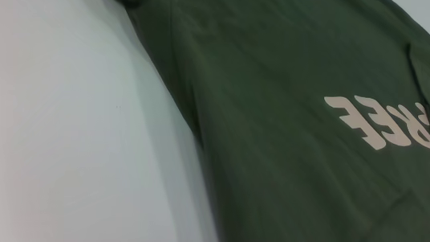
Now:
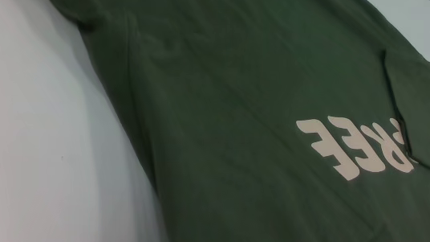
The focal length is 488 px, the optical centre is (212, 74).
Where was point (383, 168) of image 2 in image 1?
[408, 143]
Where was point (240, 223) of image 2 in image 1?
[274, 172]
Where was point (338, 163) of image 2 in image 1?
[365, 135]
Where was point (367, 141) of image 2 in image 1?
[393, 120]
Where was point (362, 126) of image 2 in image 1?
[388, 107]
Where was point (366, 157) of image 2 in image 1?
[392, 132]
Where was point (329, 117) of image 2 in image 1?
[355, 96]
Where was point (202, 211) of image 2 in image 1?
[241, 156]
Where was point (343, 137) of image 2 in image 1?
[370, 114]
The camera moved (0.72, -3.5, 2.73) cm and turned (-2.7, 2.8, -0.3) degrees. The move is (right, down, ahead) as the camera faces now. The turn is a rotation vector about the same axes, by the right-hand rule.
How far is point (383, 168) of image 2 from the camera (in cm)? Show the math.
Match in image 1: (408, 143)
Lens distortion: small
Without the rotation = (408, 143) rotated by (2.7, -2.8, 0.3) degrees = (380, 120)
Disparity in y = 120 - 168 = -48 px
Pixels from centre = 120 - 74 = 46 px
Depth = (focal length × move down - pixels from centre × move ahead) / disparity = (488 × (-3.5) - 46 × 2.73) / (-48) = (-1708 - 125.58) / (-48) = -1833.58 / (-48) = 38.2 cm
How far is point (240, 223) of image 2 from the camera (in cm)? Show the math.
Match in image 1: (274, 172)
Lens distortion: small
Without the rotation = (274, 172) rotated by (2.7, -2.8, 0.3) degrees = (249, 148)
Disparity in y = 148 - 223 = -75 px
Pixels from centre = 148 - 74 = 74 px
Depth = (focal length × move down - pixels from centre × move ahead) / disparity = (488 × (-3.5) - 74 × 2.73) / (-75) = (-1708 - 202.02) / (-75) = -1910.02 / (-75) = 25.5 cm
